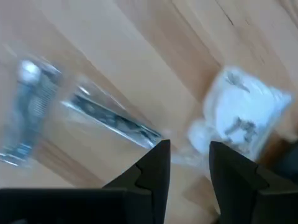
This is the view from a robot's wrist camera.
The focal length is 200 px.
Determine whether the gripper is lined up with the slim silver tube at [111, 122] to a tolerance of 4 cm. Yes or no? No.
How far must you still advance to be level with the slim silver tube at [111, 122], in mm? 59
